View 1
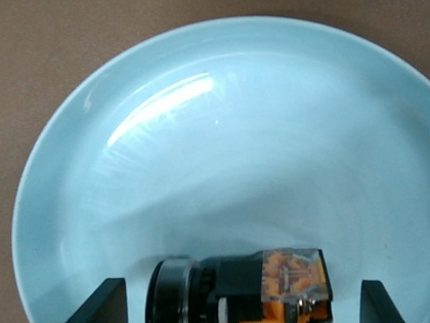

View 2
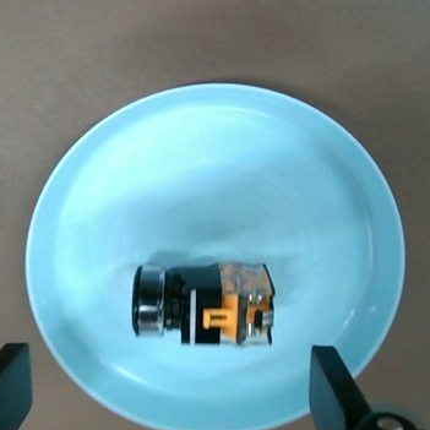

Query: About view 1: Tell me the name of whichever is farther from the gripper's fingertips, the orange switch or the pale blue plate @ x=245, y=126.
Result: pale blue plate
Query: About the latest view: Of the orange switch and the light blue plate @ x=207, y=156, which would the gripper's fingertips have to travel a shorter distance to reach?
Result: orange switch
